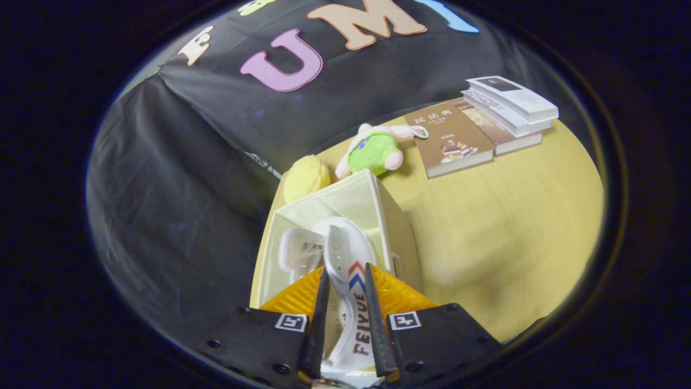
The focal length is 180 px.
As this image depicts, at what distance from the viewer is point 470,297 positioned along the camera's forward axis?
7.50 inches

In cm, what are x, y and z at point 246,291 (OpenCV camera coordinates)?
(-43.8, 44.0, 56.6)

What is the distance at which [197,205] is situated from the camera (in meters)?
0.521

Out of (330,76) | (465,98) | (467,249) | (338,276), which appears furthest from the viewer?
(330,76)

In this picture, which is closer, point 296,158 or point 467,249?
point 467,249

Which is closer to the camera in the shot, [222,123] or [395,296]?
[395,296]

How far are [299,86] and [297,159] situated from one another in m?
0.451

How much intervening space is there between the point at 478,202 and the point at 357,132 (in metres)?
0.647

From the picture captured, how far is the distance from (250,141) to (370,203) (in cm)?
83.2

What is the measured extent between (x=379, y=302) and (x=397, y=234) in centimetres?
12.0

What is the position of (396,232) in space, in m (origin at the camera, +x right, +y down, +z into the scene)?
(0.056, 0.043, 0.204)

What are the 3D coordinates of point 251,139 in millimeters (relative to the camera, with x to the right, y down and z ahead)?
(-510, -365, 764)

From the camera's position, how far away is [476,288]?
194mm

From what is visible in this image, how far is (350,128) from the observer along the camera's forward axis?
0.748 m

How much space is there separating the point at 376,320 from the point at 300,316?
1.48 inches

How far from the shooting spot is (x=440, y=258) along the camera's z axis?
10.22 inches

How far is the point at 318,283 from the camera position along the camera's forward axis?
11.2 centimetres

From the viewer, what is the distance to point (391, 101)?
0.612 metres

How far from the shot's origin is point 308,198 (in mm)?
256

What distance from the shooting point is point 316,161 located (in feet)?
1.776

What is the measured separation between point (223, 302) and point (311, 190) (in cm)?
63.6

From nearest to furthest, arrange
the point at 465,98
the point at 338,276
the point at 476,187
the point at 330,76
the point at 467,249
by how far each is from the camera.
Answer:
the point at 338,276
the point at 467,249
the point at 476,187
the point at 465,98
the point at 330,76

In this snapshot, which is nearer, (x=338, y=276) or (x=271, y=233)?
(x=338, y=276)
